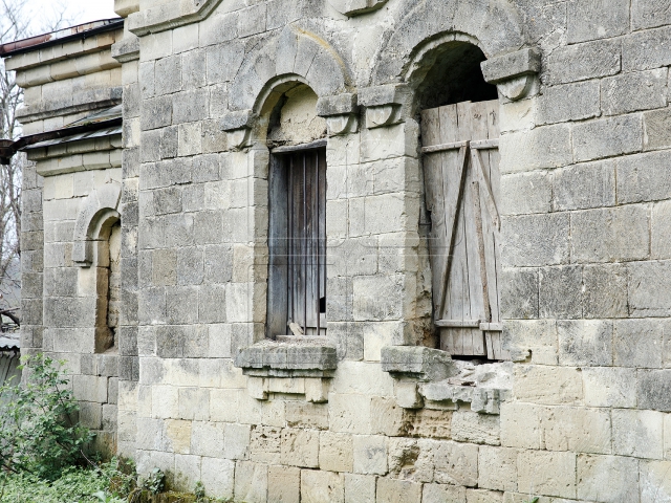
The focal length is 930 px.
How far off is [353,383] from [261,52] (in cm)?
295

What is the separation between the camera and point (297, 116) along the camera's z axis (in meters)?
8.22

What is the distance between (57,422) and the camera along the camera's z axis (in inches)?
407

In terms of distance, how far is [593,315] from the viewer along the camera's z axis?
5.95 metres

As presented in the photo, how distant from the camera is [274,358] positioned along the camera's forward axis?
7.74m

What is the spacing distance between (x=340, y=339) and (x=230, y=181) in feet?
6.11

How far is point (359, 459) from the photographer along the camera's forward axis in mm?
7240

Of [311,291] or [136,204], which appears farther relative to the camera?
[136,204]

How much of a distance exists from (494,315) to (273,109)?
2.82m

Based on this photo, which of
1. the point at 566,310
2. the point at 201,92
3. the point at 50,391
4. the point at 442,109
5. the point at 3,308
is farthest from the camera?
the point at 3,308

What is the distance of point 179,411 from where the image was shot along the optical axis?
28.2 feet

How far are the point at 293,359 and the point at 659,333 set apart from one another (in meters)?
3.09

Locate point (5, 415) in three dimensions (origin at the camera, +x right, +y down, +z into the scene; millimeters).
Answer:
(-3659, 1821, 10415)

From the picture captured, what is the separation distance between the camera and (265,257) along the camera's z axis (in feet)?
26.9

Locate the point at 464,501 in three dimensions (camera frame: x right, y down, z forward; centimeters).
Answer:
(92, 177, 659)

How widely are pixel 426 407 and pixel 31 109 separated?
24.1 ft

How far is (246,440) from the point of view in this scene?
318 inches

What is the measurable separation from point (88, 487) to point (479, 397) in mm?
4432

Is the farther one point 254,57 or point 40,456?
point 40,456

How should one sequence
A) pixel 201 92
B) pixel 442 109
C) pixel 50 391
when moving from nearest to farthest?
pixel 442 109
pixel 201 92
pixel 50 391

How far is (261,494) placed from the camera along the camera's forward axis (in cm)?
788

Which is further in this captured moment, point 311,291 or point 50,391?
point 50,391

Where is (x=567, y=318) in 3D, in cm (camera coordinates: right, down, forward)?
(152, 44, 608)
